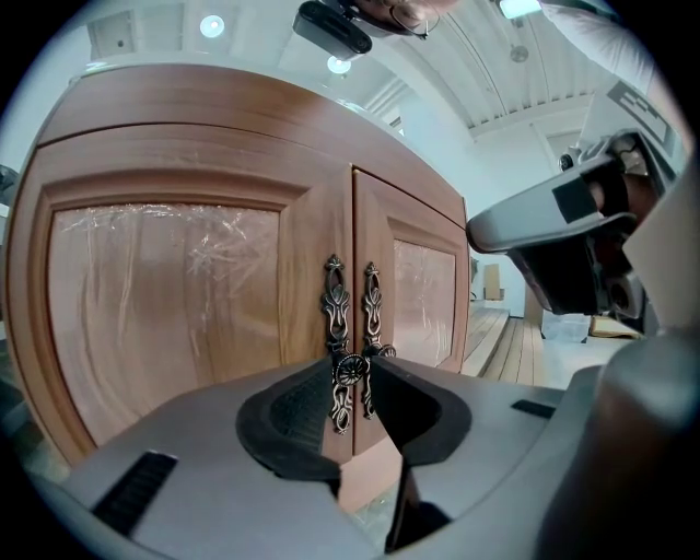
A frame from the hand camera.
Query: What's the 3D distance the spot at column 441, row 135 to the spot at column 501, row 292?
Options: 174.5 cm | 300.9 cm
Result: 300.9 cm
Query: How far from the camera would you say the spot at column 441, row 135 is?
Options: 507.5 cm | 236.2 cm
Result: 236.2 cm
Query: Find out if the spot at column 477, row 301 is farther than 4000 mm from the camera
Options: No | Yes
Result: No
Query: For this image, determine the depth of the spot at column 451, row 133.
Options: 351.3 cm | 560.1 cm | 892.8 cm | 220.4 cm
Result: 220.4 cm
